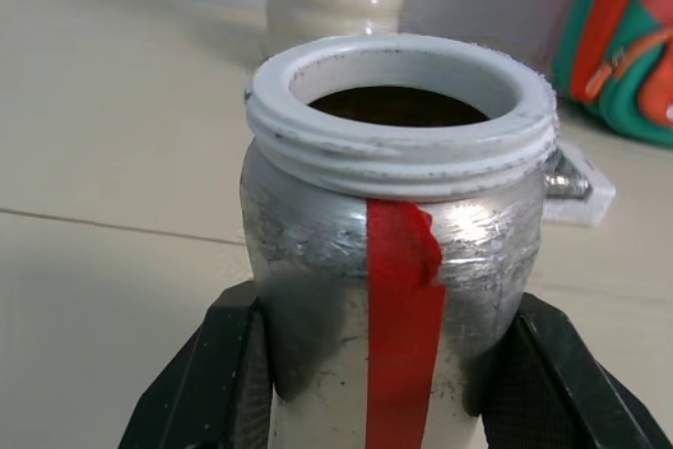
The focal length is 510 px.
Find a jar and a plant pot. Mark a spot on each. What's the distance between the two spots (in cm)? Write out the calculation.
Jar: at (380, 348), depth ≈ 6.8 cm
Plant pot: at (311, 5), depth ≈ 37.6 cm
Difference across the image ≈ 20.5 cm
Depth difference = 37.6 − 6.8 = 30.8 cm
Total distance = √(difference across the image² + depth difference²) = √(20.5² + 30.8²) = 37.0 cm
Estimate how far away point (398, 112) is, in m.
0.08
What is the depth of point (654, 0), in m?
0.39
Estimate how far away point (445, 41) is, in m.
0.08
